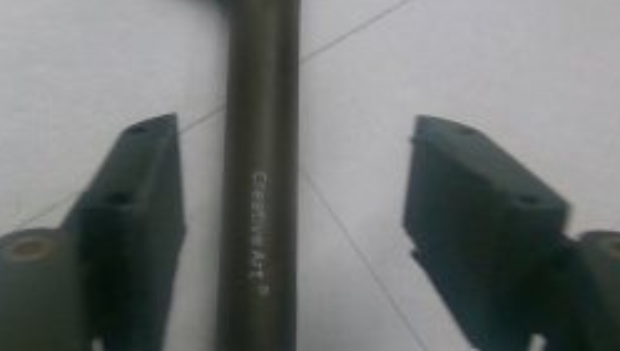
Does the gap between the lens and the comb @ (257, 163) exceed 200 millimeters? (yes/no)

no

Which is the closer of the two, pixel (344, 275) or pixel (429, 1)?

pixel (344, 275)

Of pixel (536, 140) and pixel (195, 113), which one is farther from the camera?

pixel (536, 140)

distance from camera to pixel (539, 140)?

about 171 millimeters

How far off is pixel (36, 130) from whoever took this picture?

about 134 millimeters

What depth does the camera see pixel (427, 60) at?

about 167 millimeters

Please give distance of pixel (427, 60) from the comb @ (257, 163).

about 67 millimeters

